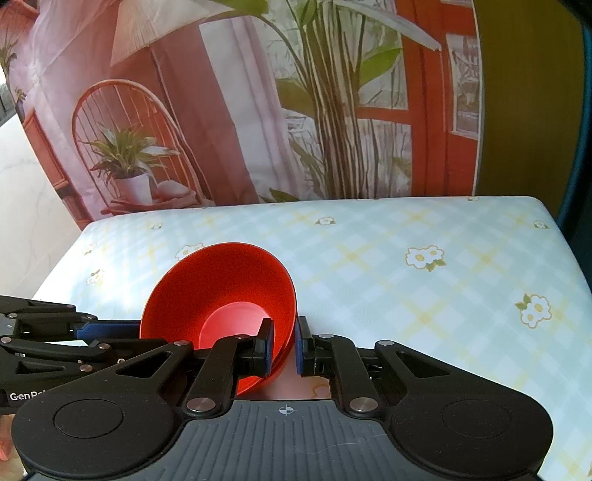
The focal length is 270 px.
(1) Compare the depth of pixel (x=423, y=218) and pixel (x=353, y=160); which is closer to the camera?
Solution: Pixel (x=423, y=218) is the nearer one.
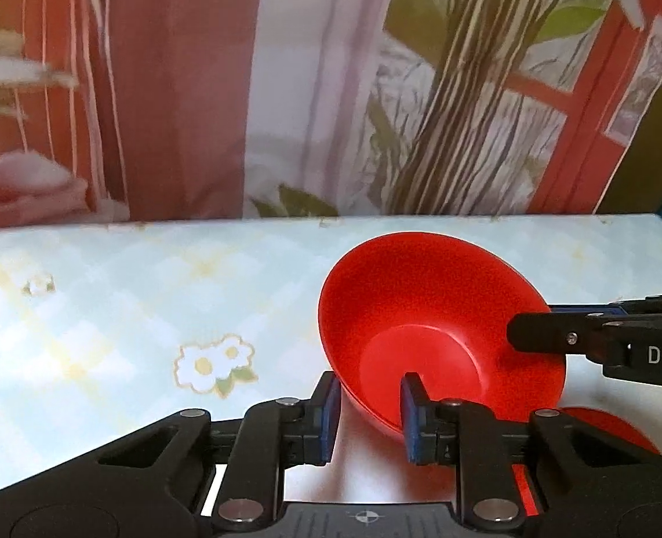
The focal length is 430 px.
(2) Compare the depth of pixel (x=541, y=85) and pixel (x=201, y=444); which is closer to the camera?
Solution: Pixel (x=201, y=444) is the nearer one.
